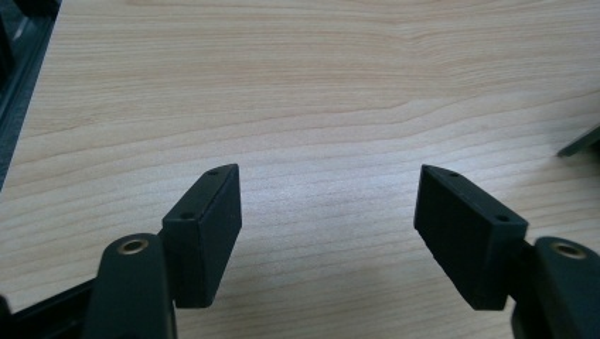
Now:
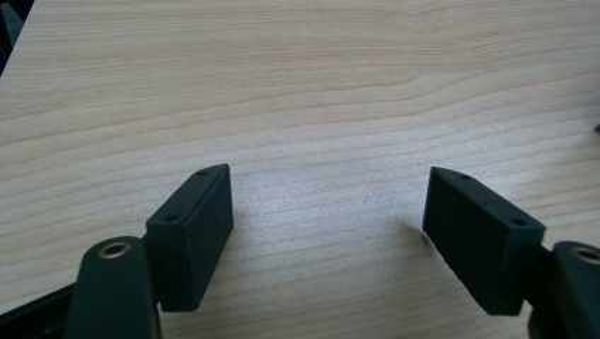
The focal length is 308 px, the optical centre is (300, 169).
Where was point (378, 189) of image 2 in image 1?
[369, 205]
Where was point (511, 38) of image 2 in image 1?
[493, 65]
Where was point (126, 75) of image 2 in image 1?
[146, 94]
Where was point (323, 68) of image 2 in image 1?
[324, 91]
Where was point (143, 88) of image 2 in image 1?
[162, 106]
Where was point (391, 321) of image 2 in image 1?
[376, 317]
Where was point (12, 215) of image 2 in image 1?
[55, 222]
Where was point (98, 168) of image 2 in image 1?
[126, 182]
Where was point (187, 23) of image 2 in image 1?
[200, 43]
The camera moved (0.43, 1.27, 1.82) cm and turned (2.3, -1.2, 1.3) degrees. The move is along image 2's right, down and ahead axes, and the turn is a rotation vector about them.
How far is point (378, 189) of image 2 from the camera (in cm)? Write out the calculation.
In image 1: (369, 205)
Lens distortion: small
Corrected for the turn = (369, 205) rotated by (-2.3, 1.2, -1.3) degrees = (377, 216)
Parallax in y = 216 - 189 = 27 px
Pixels from centre = 216 - 169 = 47 px
Depth = (focal length · move down - pixels from centre · move ahead) / parallax = (308 · 1.27 - 47 · 1.82) / 27 = (391.16 - 85.54) / 27 = 305.62 / 27 = 11.3 cm
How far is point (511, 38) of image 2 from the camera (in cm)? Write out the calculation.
In image 1: (493, 65)
Lens distortion: small
Corrected for the turn = (493, 65) rotated by (-2.3, 1.2, -1.3) degrees = (497, 73)
Parallax in y = 73 - 38 = 35 px
Pixels from centre = 73 - 169 = -96 px
Depth = (focal length · move down - pixels from centre · move ahead) / parallax = (308 · 1.27 - (-96) · 1.82) / 35 = (391.16 - (-174.72)) / 35 = 565.88 / 35 = 16.2 cm
